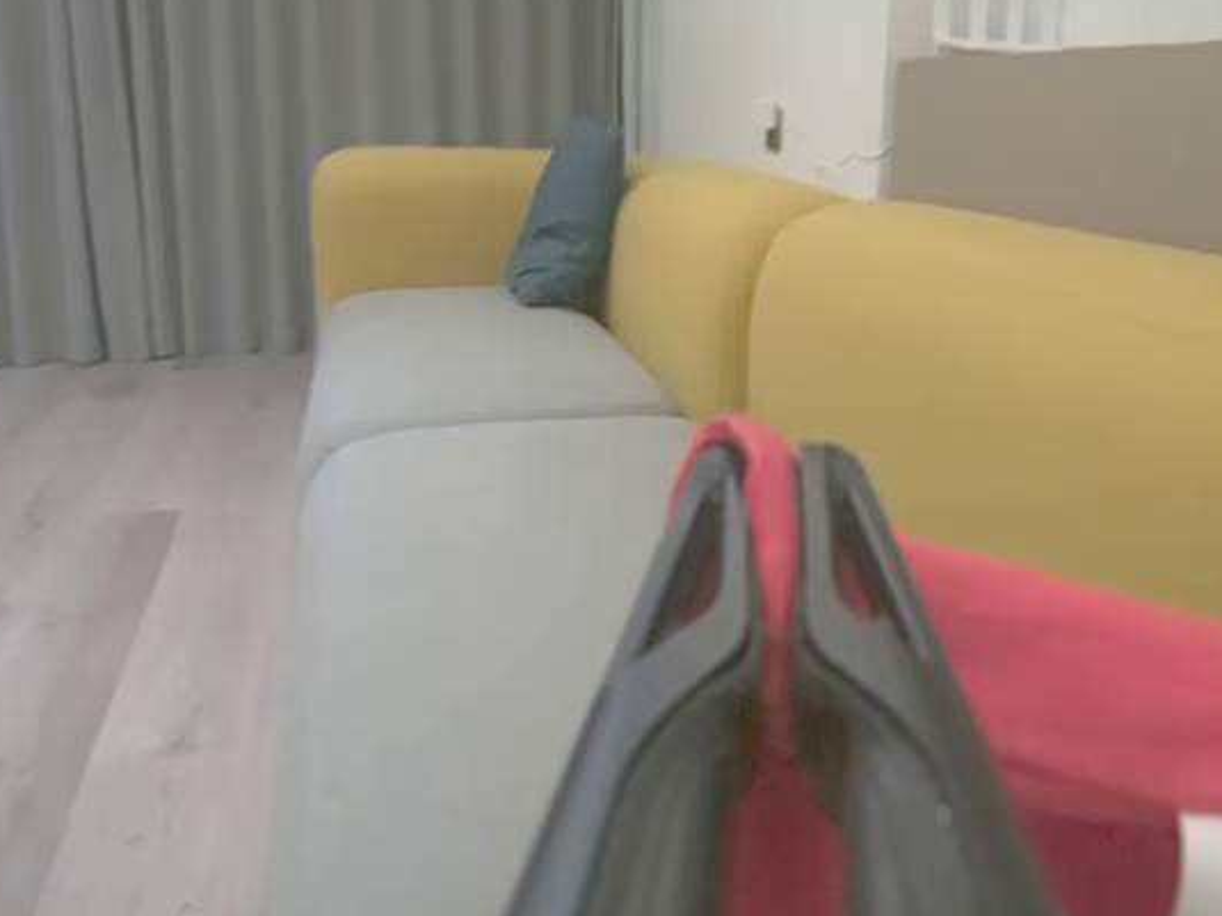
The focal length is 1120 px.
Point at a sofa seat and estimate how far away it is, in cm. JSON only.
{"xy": [430, 352], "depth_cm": 195.3}
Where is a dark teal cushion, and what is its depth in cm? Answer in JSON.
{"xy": [572, 215], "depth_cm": 242.0}
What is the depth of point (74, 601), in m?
1.777
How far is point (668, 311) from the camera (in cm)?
200.2
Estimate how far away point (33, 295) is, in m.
3.247
